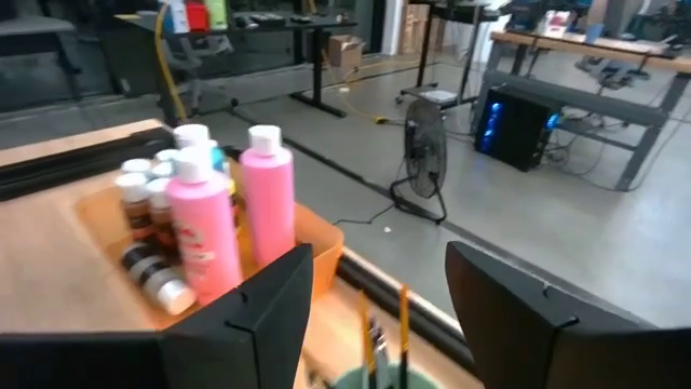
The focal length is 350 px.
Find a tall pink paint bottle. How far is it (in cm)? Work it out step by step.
Location: (267, 157)
Endpoints: (245, 197), (294, 190)
Span in pixels = sqrt((294 - 245)**2 + (197 - 190)**2) = 49 px
Physical span ~ 5.0 cm
Distance = focal length * physical span / span in pixels = 350 * 5.0 / 49 = 35.7 cm
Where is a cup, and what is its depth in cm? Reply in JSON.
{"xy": [594, 30], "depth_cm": 228.6}
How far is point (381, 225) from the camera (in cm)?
185.8
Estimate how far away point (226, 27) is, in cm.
206.2
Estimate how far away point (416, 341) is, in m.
0.341
